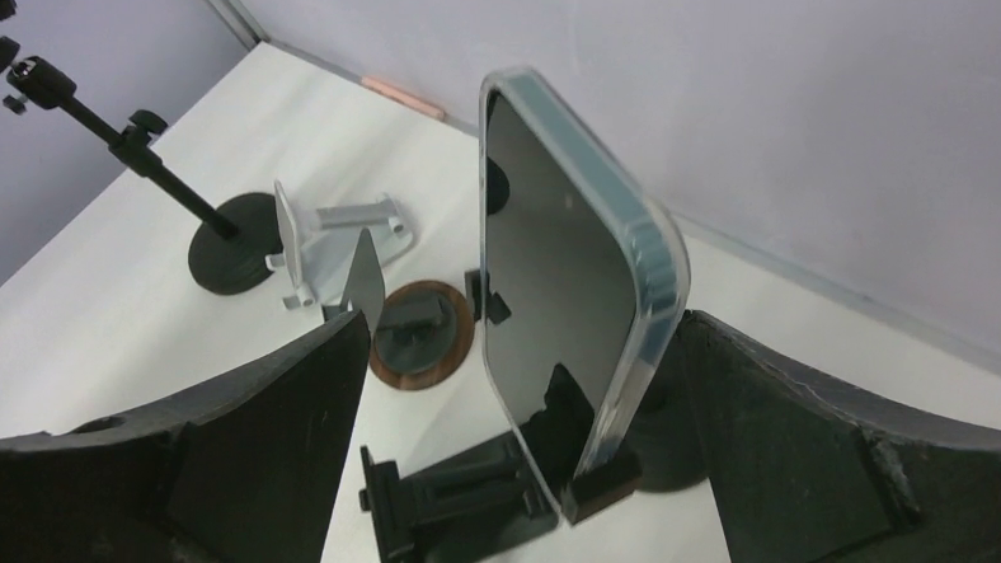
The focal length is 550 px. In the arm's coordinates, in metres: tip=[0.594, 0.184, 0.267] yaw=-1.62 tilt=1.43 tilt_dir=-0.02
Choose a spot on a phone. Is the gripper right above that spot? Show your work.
Phone: at (584, 254)
Going straight down, the gripper lands at: (530, 336)
Error right in the picture ≈ 0.022 m
Error up in the picture ≈ -0.002 m
Picture right, in the arm's axes = (cos(yaw), sin(yaw)) = (cos(-1.62), sin(-1.62)) = (-0.049, -0.999)
Picture up, in the arm's axes = (-sin(yaw), cos(yaw)) = (0.999, -0.049)
Move = error right × picture right + error up × picture up = 0.022 × (-0.049, -0.999) + (-0.002) × (0.999, -0.049) = (-0.003, -0.022) m
Target = tip + move = (0.594, 0.184) + (-0.003, -0.022) = (0.591, 0.162) m
Length of the move = √((-0.003)² + (-0.022)²) = 0.022 m
Lined up (within 0.02 m)? 0.022 ≥ 0.02, so no
